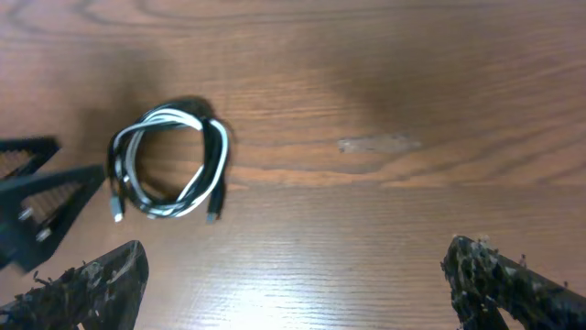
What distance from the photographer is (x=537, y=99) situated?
290 mm

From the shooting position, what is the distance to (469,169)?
0.953 feet

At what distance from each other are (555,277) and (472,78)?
0.20m

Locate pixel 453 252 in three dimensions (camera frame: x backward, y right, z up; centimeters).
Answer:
(-9.2, 5.1, -2.8)

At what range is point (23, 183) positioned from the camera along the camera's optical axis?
0.20 meters

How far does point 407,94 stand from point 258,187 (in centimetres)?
18.6

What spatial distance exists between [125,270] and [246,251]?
0.24 metres

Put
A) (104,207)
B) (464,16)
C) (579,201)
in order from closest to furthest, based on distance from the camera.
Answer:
(579,201) < (464,16) < (104,207)

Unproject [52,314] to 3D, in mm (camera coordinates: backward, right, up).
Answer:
(-60, -49, -31)

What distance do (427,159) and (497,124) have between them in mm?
77

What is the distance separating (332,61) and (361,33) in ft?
0.15

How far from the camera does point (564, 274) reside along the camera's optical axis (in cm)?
26.4

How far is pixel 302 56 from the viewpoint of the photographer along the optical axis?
0.34 metres

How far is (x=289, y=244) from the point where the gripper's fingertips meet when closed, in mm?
219

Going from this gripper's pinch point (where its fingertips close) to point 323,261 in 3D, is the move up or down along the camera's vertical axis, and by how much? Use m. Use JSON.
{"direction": "down", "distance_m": 0.064}

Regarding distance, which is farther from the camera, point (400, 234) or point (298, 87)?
point (298, 87)

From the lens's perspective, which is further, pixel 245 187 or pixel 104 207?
pixel 104 207

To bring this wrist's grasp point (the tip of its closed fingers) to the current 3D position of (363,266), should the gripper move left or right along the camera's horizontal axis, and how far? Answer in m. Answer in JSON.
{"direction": "right", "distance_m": 0.073}

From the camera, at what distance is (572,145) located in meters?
0.28

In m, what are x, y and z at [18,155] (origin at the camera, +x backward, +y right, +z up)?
(-0.275, -0.253, 0.008)

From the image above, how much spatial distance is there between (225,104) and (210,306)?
0.22 m

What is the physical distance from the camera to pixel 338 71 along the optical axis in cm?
32.9

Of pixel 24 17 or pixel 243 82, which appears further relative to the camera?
pixel 24 17

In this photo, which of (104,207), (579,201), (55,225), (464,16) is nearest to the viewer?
(55,225)

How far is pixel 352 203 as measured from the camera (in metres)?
0.30

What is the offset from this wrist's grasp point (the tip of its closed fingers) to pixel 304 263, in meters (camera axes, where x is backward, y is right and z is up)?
(-0.208, 0.015, -0.067)

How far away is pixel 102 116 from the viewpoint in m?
0.37
